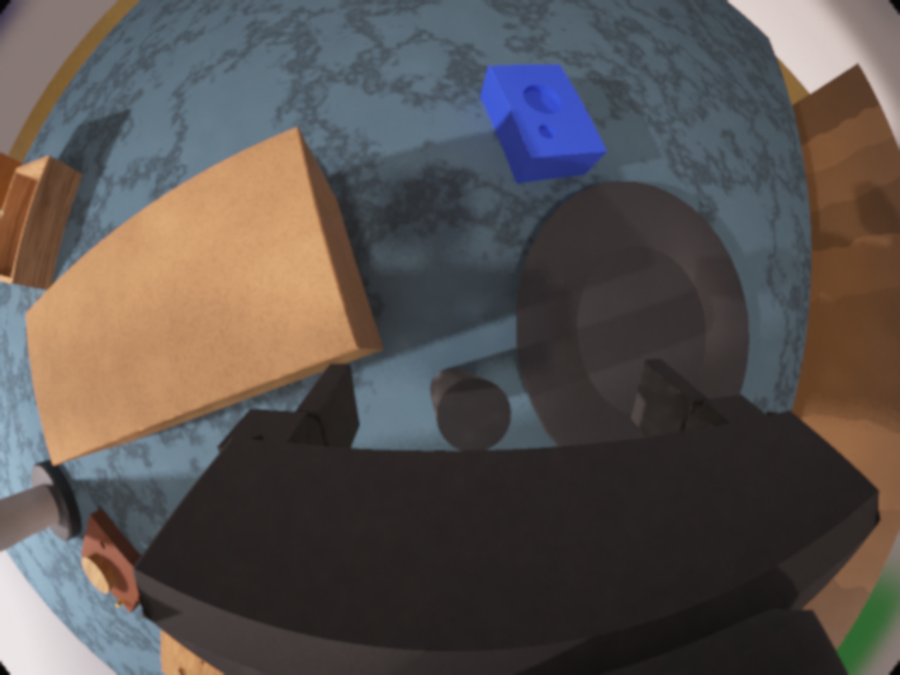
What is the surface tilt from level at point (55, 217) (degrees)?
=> Approx. 90°
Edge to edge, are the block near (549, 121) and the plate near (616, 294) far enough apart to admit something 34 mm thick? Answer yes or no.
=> No
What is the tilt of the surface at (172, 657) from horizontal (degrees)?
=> Approx. 0°
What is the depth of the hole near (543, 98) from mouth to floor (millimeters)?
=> Approx. 7 mm
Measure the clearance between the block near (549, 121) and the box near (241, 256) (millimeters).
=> Approx. 118 mm
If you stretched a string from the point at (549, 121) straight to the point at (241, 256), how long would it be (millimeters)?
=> Approx. 193 mm
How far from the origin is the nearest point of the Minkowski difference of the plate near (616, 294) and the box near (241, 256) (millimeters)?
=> Approx. 76 mm
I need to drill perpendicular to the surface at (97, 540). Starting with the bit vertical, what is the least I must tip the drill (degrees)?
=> Approx. 2°
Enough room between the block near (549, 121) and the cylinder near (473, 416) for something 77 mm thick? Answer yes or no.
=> Yes
